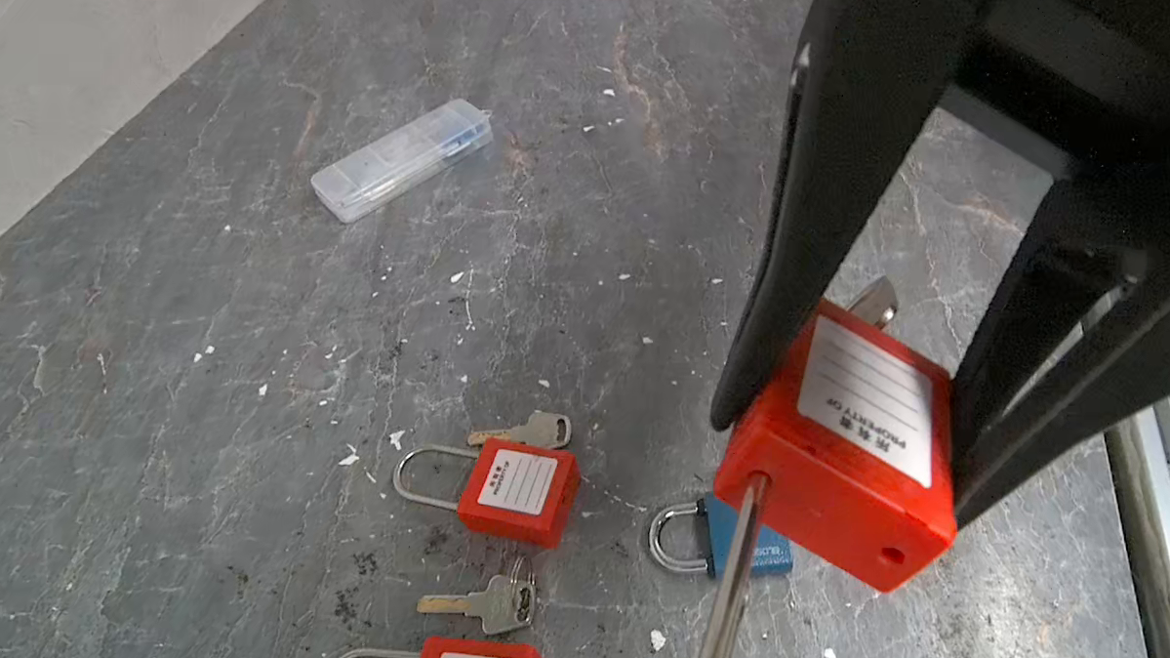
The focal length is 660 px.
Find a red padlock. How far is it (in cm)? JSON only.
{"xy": [841, 431], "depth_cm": 11.5}
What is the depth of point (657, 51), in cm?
55.0
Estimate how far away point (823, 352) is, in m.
0.127
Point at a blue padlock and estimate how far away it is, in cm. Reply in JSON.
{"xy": [710, 524], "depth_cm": 29.1}
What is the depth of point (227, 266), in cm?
42.7
